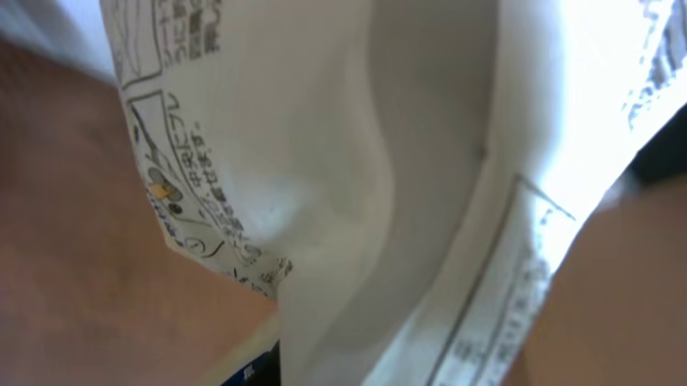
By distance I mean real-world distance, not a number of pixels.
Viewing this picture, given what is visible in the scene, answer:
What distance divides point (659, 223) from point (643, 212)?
3.7cm

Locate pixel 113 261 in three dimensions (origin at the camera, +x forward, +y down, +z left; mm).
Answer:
(446, 87, 301)

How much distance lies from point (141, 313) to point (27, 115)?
29.7 cm

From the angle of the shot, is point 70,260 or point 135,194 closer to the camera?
point 70,260

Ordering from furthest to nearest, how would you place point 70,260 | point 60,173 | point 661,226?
1. point 661,226
2. point 60,173
3. point 70,260

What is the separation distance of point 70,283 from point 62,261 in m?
0.029

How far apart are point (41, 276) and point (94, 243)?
0.202 feet

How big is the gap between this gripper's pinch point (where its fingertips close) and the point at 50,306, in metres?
0.457

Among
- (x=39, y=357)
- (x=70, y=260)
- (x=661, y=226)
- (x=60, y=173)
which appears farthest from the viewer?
(x=661, y=226)

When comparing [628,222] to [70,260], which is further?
[628,222]

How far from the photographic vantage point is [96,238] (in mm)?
444

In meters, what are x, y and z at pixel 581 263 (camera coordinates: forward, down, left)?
(0.880, 0.178, -0.600)

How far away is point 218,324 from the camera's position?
1.627ft

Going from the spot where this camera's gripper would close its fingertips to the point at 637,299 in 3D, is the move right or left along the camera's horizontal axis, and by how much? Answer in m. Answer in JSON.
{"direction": "right", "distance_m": 0.657}

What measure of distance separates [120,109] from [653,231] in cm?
109.4

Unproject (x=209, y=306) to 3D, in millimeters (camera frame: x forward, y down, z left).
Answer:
(499, 162, 196)

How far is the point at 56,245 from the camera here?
0.416 m

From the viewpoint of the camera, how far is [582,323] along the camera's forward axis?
0.844m

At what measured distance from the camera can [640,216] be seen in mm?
808

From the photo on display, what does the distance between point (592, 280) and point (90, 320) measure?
3.332 ft

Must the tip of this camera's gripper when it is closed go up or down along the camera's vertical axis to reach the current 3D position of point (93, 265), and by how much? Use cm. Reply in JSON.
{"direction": "down", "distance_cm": 5.6}

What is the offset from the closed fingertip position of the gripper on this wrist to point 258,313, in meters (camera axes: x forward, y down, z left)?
(0.444, 0.153, 0.135)

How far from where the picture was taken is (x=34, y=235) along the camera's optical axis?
1.335 feet

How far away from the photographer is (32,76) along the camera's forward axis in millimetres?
466

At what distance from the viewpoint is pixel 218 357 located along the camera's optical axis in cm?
48.0

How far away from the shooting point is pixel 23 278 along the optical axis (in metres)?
0.386

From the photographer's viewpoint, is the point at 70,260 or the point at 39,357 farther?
the point at 70,260
